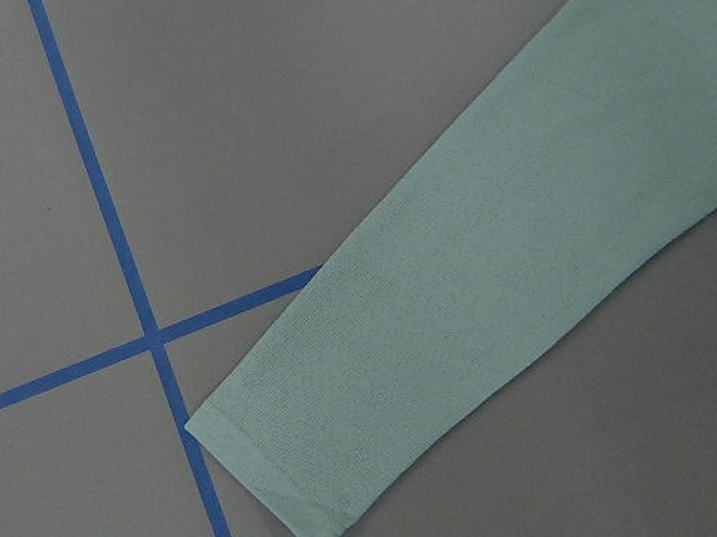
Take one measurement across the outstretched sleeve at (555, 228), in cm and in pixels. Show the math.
True span ≈ 14.8 cm
Endpoints: (447, 132), (618, 283)
Span in pixels = √((618 - 447)² + (283 - 132)²) = 228 px
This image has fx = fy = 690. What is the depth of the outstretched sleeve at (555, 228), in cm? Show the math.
Depth = focal length × true span / span in pixels = 690 × 14.8 / 228 = 44.8 cm
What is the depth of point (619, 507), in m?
0.428
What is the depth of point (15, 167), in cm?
49.7
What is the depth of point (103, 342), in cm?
47.2
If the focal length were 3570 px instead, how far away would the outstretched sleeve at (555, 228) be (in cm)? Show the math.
Depth = focal length × true span / span in pixels = 3570 × 14.8 / 228 = 231.7 cm
